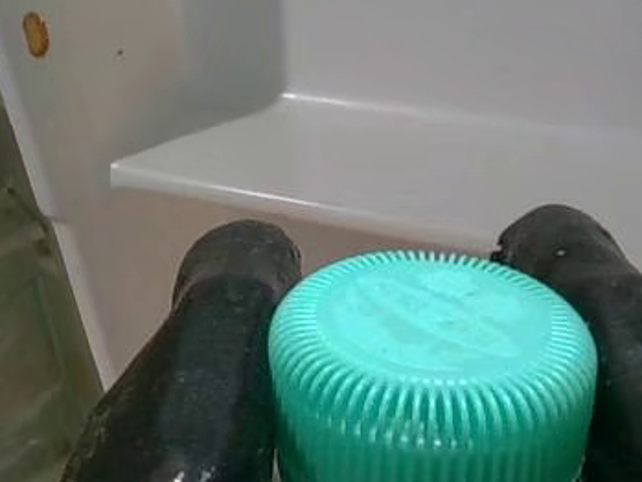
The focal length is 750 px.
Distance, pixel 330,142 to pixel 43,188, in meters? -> 0.103 m
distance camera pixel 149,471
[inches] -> 2.3 in
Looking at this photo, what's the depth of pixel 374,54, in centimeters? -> 26.1 cm
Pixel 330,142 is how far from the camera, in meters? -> 0.253 m
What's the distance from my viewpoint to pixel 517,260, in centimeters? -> 9.1 cm
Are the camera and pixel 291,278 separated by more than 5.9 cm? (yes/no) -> Yes
